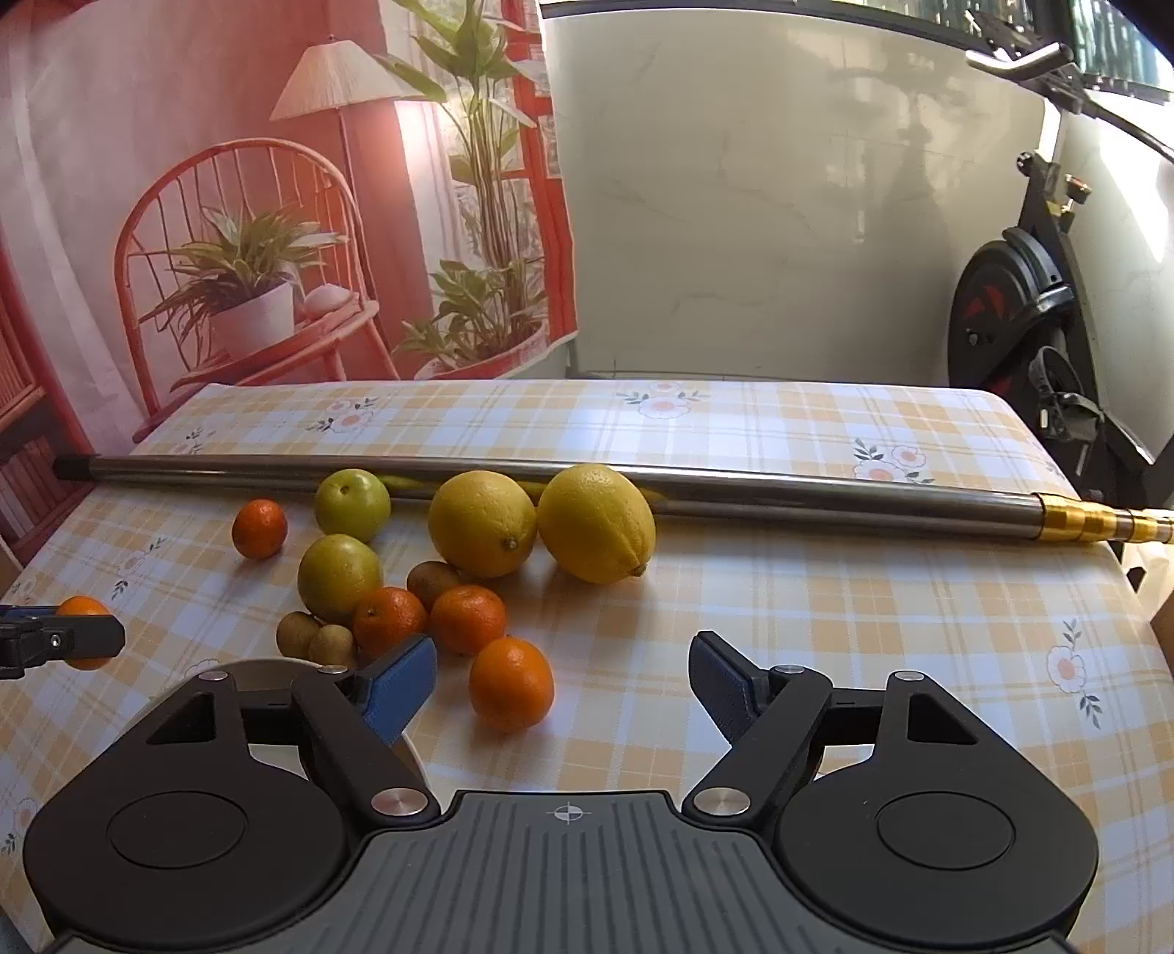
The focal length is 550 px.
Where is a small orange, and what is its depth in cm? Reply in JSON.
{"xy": [511, 680], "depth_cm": 21.4}
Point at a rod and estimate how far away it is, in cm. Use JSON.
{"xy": [674, 492], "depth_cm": 30.2}
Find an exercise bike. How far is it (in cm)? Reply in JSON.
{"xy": [1000, 312], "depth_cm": 78.6}
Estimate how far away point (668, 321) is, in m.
1.33
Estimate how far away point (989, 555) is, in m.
0.25
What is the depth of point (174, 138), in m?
0.47
